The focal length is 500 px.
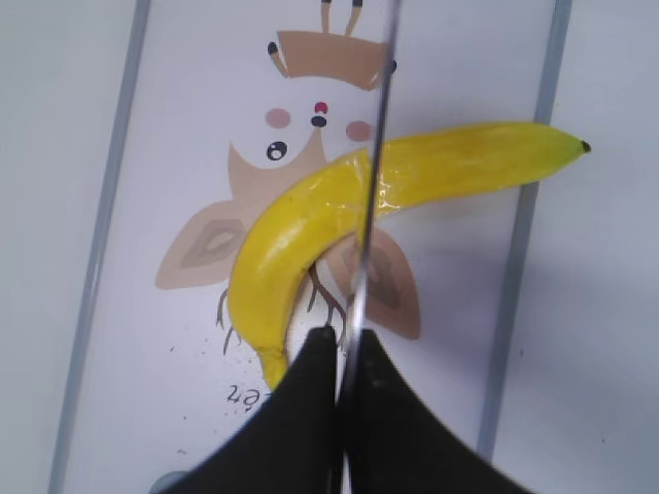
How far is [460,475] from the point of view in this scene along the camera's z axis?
0.211 ft

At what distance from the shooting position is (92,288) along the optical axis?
27.4 centimetres

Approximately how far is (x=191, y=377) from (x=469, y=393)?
0.143 metres

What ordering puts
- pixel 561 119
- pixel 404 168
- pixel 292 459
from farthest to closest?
1. pixel 561 119
2. pixel 404 168
3. pixel 292 459

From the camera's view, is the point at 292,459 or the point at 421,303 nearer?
the point at 292,459

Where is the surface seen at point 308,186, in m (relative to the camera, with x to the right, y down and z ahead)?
(-0.011, -0.021, 0.231)

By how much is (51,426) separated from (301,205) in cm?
18.8

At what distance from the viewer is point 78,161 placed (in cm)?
27.8

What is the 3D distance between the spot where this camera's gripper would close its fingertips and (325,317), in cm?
14.1

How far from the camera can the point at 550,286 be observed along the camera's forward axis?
0.834 feet

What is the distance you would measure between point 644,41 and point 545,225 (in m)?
0.102

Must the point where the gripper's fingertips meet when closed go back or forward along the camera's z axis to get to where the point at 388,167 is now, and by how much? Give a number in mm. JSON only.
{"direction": "forward", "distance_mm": 111}

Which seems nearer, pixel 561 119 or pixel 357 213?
pixel 357 213

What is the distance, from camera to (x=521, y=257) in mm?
254

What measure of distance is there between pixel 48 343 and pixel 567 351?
273 mm

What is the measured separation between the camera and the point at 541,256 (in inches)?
10.01

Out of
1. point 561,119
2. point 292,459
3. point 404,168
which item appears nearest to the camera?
point 292,459

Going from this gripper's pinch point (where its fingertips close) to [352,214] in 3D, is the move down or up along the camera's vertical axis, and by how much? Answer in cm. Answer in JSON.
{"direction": "up", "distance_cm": 4.1}

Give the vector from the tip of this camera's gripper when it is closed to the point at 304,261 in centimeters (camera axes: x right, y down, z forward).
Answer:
(-1.5, -1.9, 11.4)

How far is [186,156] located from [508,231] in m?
0.171

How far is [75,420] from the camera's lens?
273 mm

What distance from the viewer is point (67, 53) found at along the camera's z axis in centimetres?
27.9

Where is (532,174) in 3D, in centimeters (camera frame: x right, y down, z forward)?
(9.2, -2.7, 23.3)

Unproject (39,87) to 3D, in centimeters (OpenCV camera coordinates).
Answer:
(-16.1, -7.9, 28.0)

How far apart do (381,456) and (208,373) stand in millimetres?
214

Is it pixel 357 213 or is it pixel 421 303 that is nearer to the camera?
pixel 357 213

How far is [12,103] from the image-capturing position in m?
0.282
